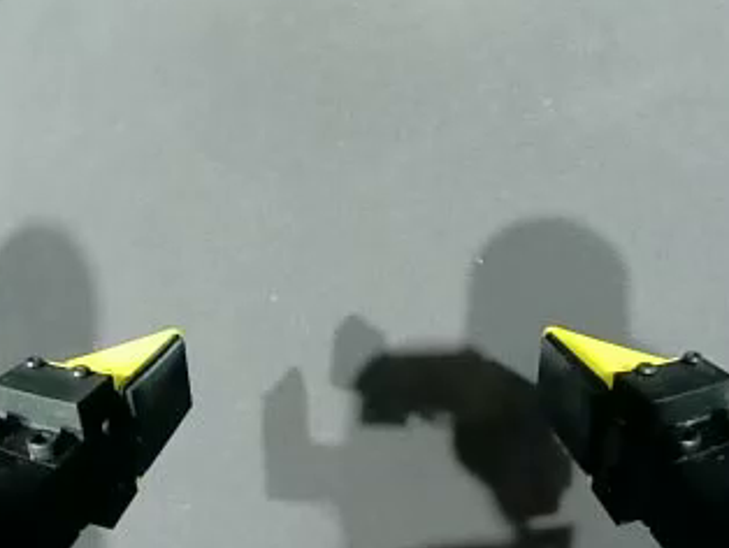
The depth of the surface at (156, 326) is 25 cm.
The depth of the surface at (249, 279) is 24 cm.
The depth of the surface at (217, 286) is 25 cm.
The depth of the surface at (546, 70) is 23 cm.
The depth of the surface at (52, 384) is 7 cm.
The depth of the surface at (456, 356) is 22 cm.
